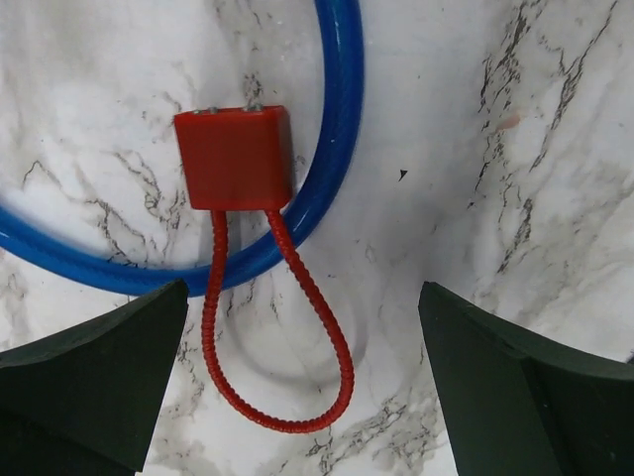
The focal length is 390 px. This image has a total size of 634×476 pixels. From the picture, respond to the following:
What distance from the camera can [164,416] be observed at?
21.9cm

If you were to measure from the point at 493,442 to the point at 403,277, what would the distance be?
0.073 m

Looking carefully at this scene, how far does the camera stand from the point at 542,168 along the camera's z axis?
0.125 meters

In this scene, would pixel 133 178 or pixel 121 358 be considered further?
pixel 133 178

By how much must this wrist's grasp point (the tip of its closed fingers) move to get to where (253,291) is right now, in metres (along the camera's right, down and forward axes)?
(-0.022, 0.002, 0.017)

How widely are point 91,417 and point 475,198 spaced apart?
0.128 metres

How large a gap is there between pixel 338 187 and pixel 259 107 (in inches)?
1.45

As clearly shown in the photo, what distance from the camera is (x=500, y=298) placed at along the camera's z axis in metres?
0.151

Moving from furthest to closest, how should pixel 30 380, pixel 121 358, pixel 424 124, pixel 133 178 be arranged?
pixel 133 178
pixel 424 124
pixel 121 358
pixel 30 380

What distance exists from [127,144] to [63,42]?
1.43 inches

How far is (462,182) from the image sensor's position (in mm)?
132

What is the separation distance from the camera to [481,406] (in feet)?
0.308

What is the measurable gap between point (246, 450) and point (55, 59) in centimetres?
21.1

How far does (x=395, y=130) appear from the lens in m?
0.126

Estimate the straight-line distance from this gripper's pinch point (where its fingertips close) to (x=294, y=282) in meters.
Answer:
0.013

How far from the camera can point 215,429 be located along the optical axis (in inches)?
8.62

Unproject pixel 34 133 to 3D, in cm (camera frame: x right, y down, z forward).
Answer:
(-10.8, -4.1, 14.5)

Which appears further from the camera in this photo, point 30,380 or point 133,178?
point 133,178

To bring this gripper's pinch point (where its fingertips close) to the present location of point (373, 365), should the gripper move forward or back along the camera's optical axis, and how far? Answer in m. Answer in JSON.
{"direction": "forward", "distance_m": 0.029}

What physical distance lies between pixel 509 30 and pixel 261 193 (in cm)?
8.6

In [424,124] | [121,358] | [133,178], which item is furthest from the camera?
[133,178]

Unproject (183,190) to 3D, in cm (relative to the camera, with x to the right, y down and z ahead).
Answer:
(-5.2, -2.0, 14.8)

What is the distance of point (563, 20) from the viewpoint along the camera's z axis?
0.106 m

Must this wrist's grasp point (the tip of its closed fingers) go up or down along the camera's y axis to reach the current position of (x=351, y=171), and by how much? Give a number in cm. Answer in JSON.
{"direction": "up", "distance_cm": 4.4}

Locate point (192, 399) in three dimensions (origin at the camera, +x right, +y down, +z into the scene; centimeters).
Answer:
(-6.9, 8.4, 20.8)

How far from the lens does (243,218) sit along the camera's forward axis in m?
0.150

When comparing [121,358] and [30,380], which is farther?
[121,358]
